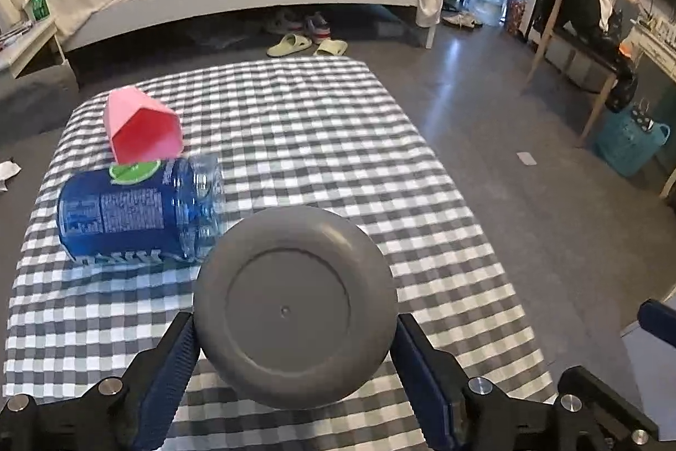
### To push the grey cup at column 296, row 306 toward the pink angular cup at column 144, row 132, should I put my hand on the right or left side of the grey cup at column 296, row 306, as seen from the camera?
right

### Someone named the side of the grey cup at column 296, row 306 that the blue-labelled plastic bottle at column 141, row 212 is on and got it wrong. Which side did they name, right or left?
right

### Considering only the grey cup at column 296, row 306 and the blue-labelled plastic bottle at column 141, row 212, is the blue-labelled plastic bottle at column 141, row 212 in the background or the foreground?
the background

